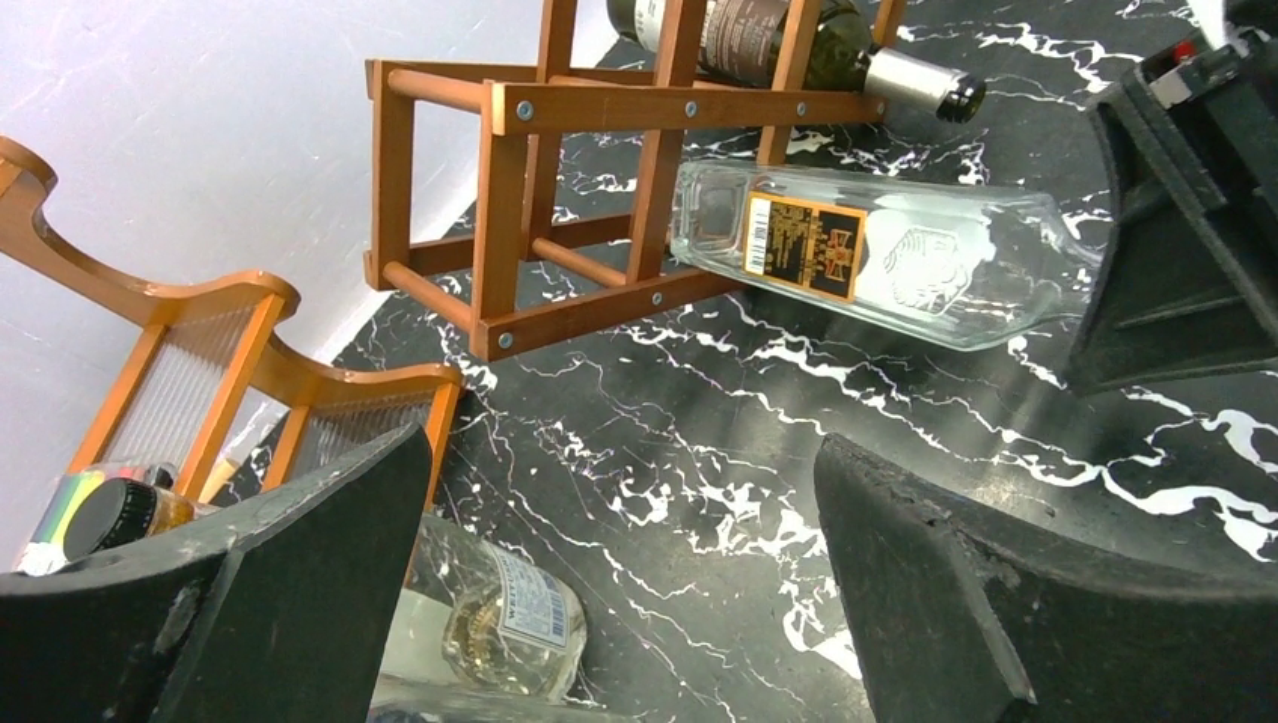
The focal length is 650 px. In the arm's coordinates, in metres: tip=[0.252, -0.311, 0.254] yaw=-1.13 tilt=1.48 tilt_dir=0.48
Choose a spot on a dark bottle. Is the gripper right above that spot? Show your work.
Dark bottle: pixel (743, 39)
Spot straight below the gripper: (813, 640)
Gap right in the picture ≈ 0.031 m (measured parallel to the ground, though from here the point appears left of the landing spot)
Gap up in the picture ≈ 0.373 m
Picture right, in the arm's axes = (cos(yaw), sin(yaw)) = (cos(-1.13), sin(-1.13)) = (0.427, -0.904)
Picture up, in the arm's axes = (-sin(yaw), cos(yaw)) = (0.904, 0.427)
Move = gap right × picture right + gap up × picture up = 0.031 × (0.427, -0.904) + 0.373 × (0.904, 0.427) = (0.350, 0.131) m
New position = tip + move = (0.252, -0.311) + (0.350, 0.131) = (0.602, -0.180) m
Length of the move = √(0.350² + 0.131²) = 0.374 m
Lined up (within 0.02 m)? 0.374 ≥ 0.02, so no
